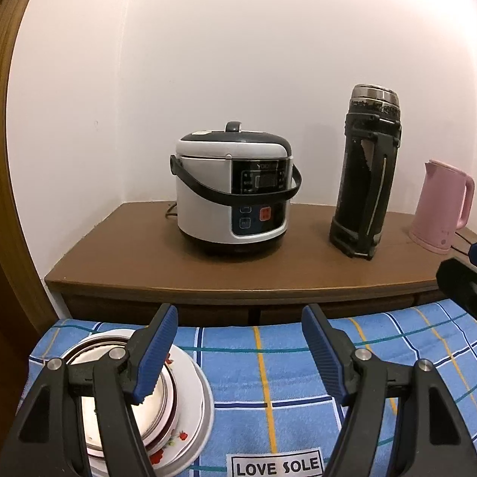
Does nudging the tall black flask on its right side, as the camera sees it, move it farther or closer, relative to the rice cooker?
=> closer
Could the gripper sweep through the whole left half of the photo and hit the tall black flask?
=> no
If only the left half of the picture were kept, would the part of the wooden sideboard at (134, 263) be cropped out?
=> no
